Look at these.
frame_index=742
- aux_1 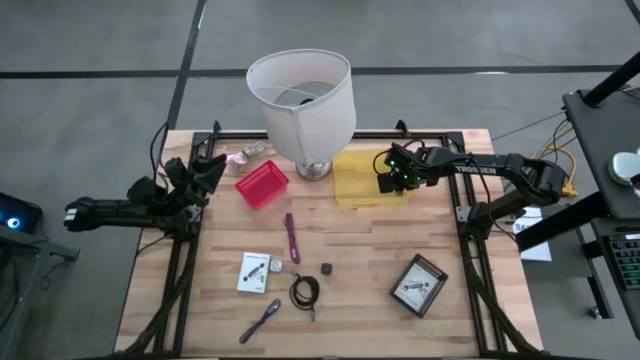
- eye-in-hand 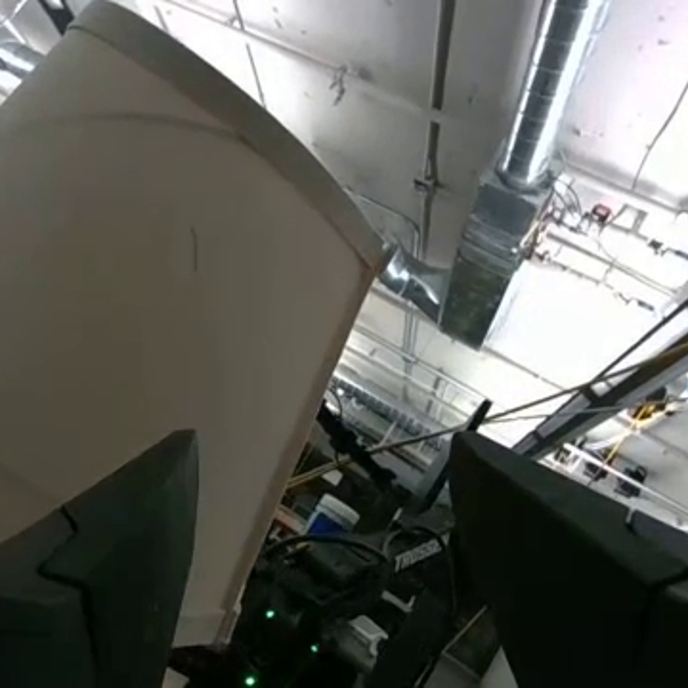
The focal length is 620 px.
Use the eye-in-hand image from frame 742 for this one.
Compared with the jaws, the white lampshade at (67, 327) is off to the left.
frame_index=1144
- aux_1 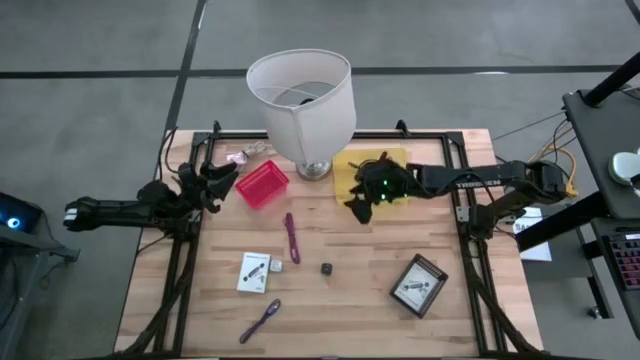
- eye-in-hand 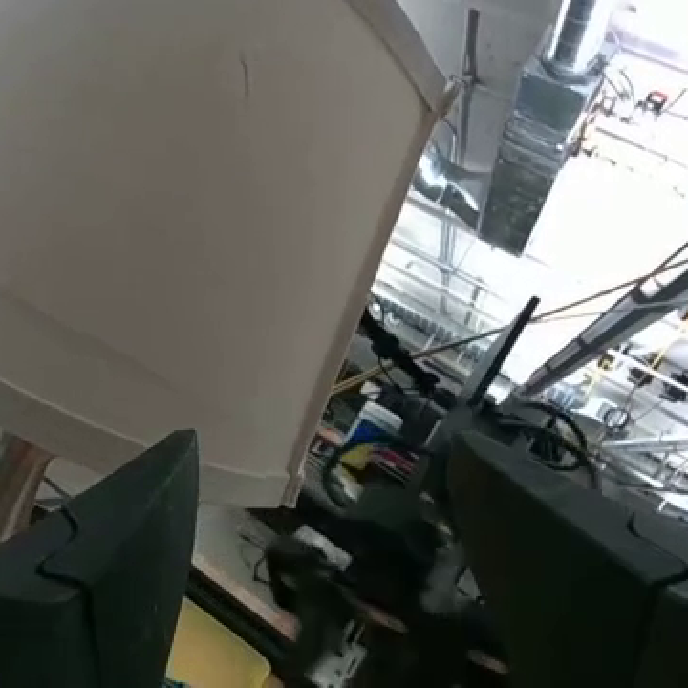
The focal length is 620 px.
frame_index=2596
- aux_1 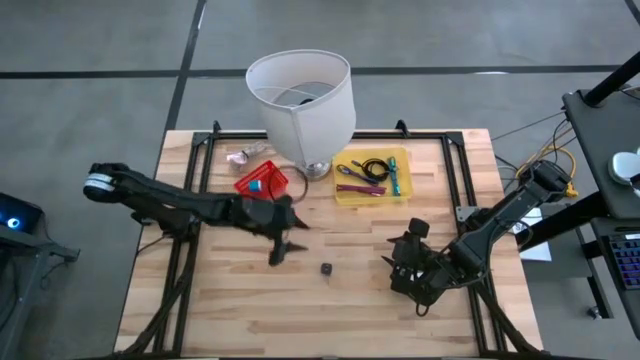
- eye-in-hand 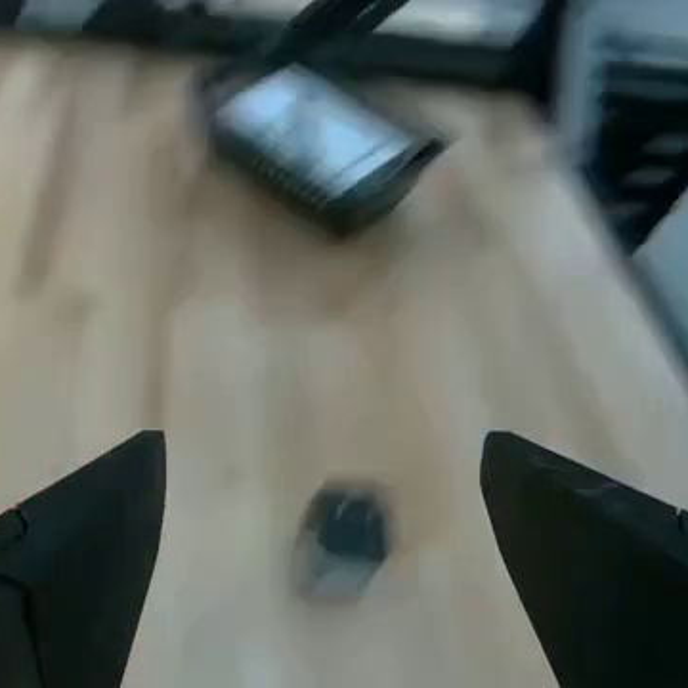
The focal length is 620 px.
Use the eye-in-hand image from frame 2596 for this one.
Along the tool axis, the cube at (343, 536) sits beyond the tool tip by 11 cm.
